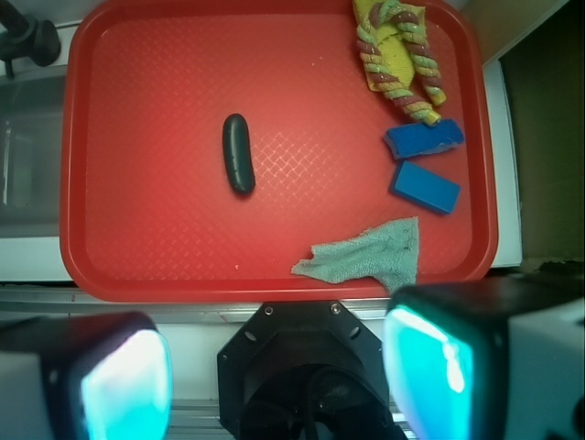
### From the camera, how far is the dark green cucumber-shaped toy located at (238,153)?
The range from the camera to the dark green cucumber-shaped toy located at (238,153) is 264 mm.

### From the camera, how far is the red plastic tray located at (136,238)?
The range from the camera to the red plastic tray located at (136,238) is 279 mm.

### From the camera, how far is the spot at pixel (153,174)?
The range from the camera to the spot at pixel (153,174) is 282 mm.

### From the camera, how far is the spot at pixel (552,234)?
The range from the camera to the spot at pixel (552,234) is 258 mm.

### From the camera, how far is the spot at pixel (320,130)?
The range from the camera to the spot at pixel (320,130) is 286 mm.

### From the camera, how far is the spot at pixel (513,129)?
The range from the camera to the spot at pixel (513,129) is 294 mm.

